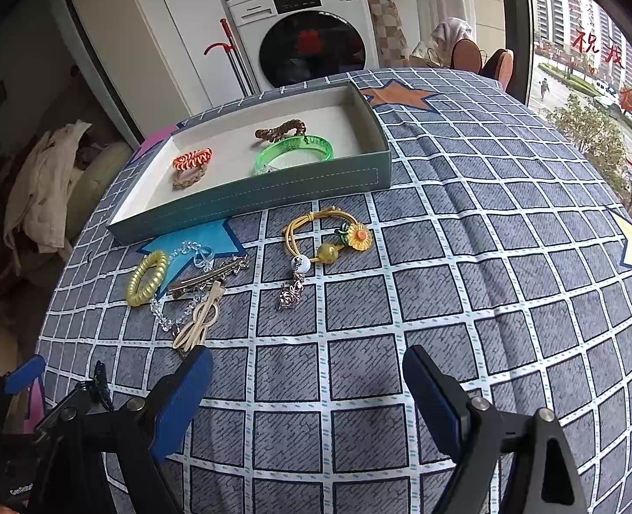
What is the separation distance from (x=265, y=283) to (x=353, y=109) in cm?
26.4

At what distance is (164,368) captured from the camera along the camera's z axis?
150 mm

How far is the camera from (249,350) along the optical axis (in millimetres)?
149

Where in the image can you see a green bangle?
(294, 153)

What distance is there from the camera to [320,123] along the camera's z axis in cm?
30.4

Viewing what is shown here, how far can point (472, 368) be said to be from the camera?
115mm

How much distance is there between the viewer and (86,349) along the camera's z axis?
17.3 cm

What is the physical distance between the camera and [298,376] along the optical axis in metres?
0.134

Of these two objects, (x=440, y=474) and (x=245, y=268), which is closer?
(x=440, y=474)

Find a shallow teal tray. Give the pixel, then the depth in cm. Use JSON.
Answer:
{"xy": [269, 194], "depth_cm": 20.9}

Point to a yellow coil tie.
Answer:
[146, 278]

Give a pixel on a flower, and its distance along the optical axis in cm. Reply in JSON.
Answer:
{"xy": [359, 236], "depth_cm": 17.4}

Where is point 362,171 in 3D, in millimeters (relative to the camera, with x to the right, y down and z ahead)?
(35, -65, 194)

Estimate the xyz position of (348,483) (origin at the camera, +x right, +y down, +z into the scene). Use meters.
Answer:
(0.017, 0.109, 0.094)

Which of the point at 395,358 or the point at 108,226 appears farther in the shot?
the point at 108,226

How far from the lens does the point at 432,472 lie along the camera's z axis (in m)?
0.088

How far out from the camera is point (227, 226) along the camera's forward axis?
222 mm

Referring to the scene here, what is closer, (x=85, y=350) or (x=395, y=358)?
(x=395, y=358)

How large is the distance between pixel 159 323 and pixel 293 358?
0.110 metres

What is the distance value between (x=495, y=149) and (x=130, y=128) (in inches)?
51.09

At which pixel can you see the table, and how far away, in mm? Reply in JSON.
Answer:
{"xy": [507, 284], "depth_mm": 137}

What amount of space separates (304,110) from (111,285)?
1.082 feet
